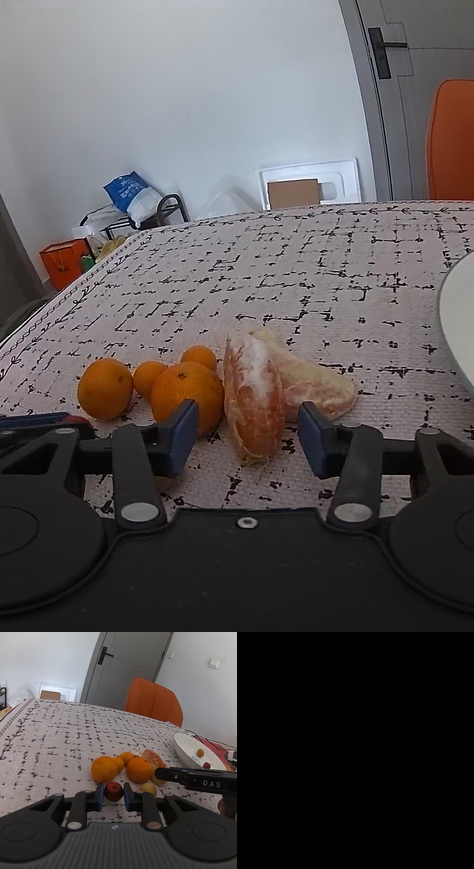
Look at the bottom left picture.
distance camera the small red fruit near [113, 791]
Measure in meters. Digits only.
0.132
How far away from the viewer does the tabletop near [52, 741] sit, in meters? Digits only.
0.224
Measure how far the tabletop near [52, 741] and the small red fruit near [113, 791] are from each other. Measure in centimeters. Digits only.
15.8
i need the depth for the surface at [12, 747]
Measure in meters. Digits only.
0.175
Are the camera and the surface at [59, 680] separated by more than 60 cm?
Yes.
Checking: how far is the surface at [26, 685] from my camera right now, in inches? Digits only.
48.0
